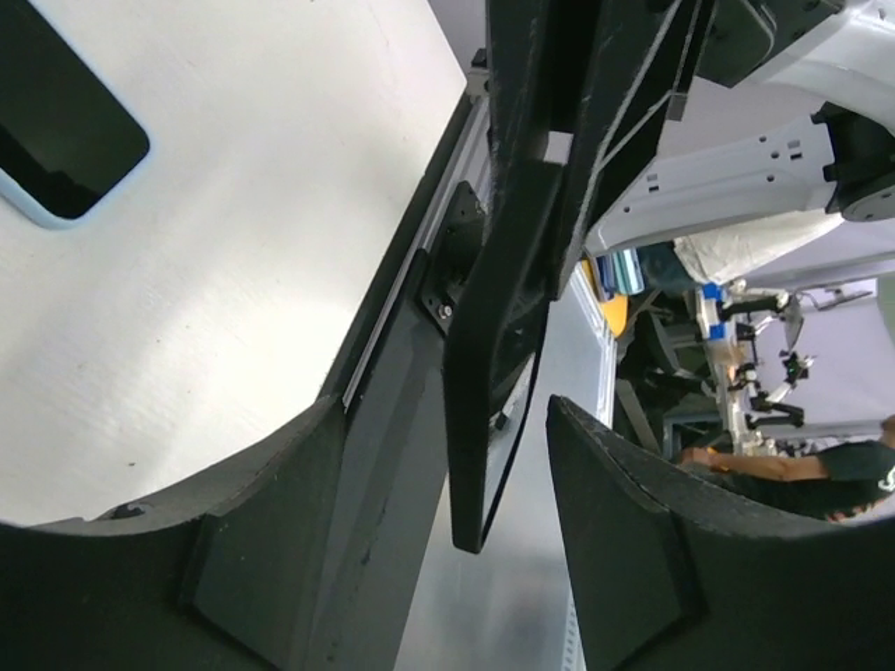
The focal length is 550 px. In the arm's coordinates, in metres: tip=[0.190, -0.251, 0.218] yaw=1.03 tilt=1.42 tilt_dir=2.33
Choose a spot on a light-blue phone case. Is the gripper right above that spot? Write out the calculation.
Light-blue phone case: pixel (63, 140)
Where the gripper would land: (60, 464)
Offset right in the image ≈ -0.041 m
Offset up in the image ≈ 0.144 m
Image right, in the arm's axes = (cos(yaw), sin(yaw)) = (cos(1.03), sin(1.03)) = (0.515, 0.857)
Image up, in the arm's axes = (-sin(yaw), cos(yaw)) = (-0.857, 0.515)
Move = offset right × image right + offset up × image up = -0.041 × (0.515, 0.857) + 0.144 × (-0.857, 0.515) = (-0.145, 0.039) m
New position = tip + move = (0.190, -0.251) + (-0.145, 0.039) = (0.045, -0.212) m
Distance to move = √((-0.145)² + 0.039²) = 0.150 m
Lined up (within 0.02 m)? 0.150 ≥ 0.02, so no
